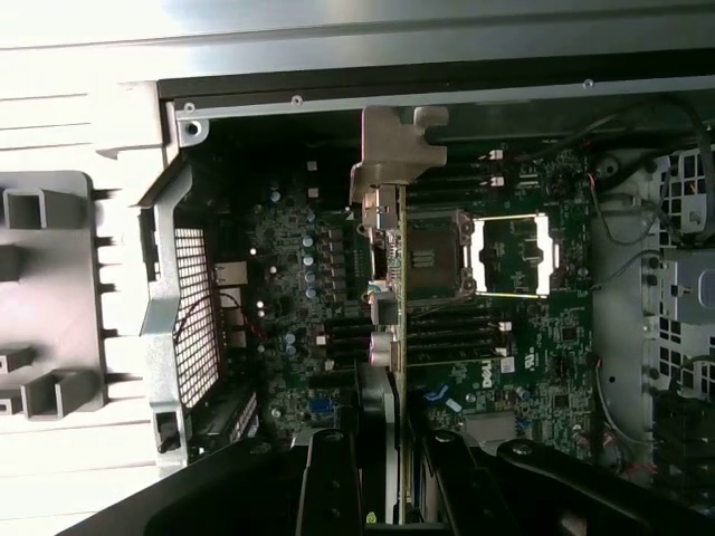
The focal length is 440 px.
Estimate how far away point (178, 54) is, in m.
0.360
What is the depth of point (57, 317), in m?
0.372
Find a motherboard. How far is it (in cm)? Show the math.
Position in the image: (493, 270)
Edge pixels: (241, 307), (590, 298)
Apparent size = sqrt((590 - 241)^2 + (307 - 298)^2) = 349 px
Real size ≈ 29.0 cm
Depth = focal length * real size / apparent size = 440 * 29.0 / 349 = 36.6 cm
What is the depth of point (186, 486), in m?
0.084
